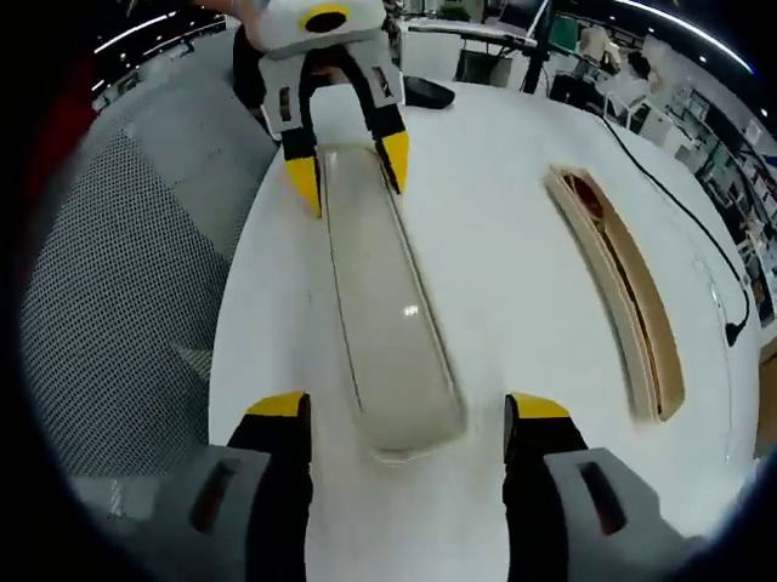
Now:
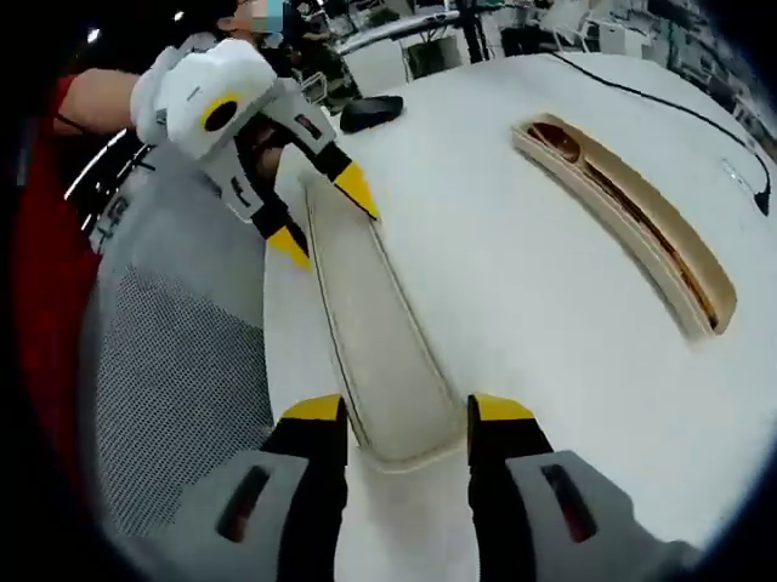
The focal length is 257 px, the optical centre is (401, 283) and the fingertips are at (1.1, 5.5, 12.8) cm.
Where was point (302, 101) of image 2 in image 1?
[387, 57]
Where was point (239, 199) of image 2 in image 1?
[279, 110]
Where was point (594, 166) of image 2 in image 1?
[608, 237]
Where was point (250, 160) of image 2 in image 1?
[307, 82]
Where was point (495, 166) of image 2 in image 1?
[522, 196]
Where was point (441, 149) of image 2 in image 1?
[477, 156]
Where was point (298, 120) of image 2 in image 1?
[374, 71]
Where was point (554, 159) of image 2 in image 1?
[580, 215]
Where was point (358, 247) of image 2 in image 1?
[375, 213]
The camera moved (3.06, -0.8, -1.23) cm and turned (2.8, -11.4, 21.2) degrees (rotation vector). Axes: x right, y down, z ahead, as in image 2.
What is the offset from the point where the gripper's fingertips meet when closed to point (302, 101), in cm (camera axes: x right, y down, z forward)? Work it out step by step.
Same point in image 1: (387, 57)
Lens distortion: too large to triangulate
Depth ≈ 13.9 cm
Right of the camera ≈ -7.0 cm
Down from the camera ≈ -12.9 cm
From the fingertips = (right, down, depth) - fingertips = (-7.0, -12.9, 13.9) - (1.1, 5.5, 12.8) = (-8.1, -18.4, 1.1) cm
If I closed now, would that point be between the fingertips? no
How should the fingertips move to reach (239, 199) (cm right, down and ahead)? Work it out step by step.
Same point in image 1: (279, 110)
Lens distortion: too large to triangulate
Depth ≈ 15.8 cm
Right of the camera ≈ -12.1 cm
Down from the camera ≈ -6.3 cm
From the fingertips = (right, down, depth) - fingertips = (-12.1, -6.3, 15.8) - (1.1, 5.5, 12.8) = (-13.2, -11.8, 3.0) cm
If I closed now, would that point be between the fingertips? no
